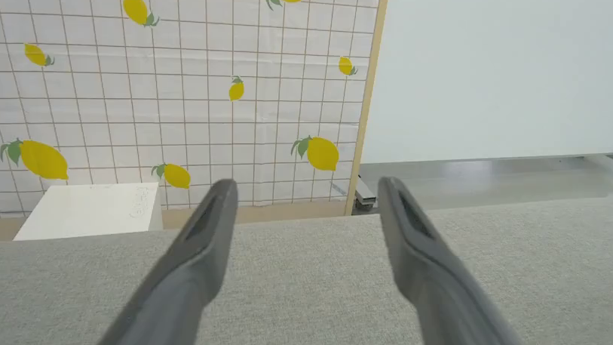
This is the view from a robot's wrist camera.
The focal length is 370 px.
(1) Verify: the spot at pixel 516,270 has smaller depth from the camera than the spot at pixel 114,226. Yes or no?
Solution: yes
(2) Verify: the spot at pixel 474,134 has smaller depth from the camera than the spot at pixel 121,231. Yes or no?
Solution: no
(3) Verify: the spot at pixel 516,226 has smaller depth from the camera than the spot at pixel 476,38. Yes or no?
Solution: yes
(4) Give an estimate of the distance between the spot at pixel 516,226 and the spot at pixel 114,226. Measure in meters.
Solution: 0.620 m
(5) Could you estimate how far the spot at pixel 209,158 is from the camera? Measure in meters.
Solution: 0.801 m
